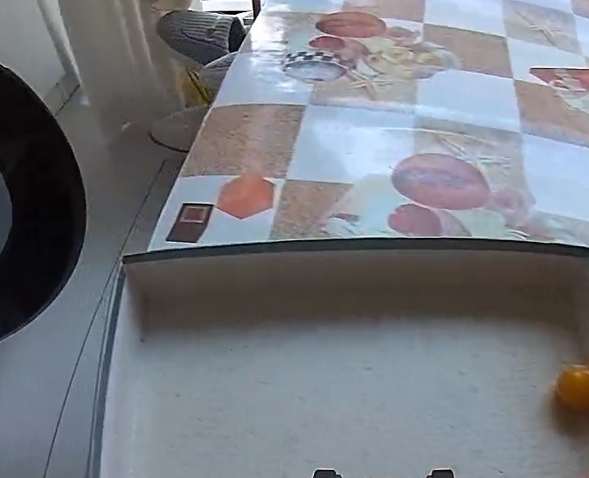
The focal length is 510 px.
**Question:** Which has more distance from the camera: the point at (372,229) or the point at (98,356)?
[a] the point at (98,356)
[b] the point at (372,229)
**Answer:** [a]

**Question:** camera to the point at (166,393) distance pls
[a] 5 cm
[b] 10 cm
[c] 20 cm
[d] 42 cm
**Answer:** [c]

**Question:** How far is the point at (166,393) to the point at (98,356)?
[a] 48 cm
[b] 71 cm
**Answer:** [b]

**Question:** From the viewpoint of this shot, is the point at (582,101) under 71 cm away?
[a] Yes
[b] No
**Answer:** [a]

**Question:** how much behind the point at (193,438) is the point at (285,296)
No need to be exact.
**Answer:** 3 cm

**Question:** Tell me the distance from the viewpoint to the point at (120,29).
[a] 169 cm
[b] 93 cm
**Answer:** [b]

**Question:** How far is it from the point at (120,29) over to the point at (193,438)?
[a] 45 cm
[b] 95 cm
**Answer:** [b]

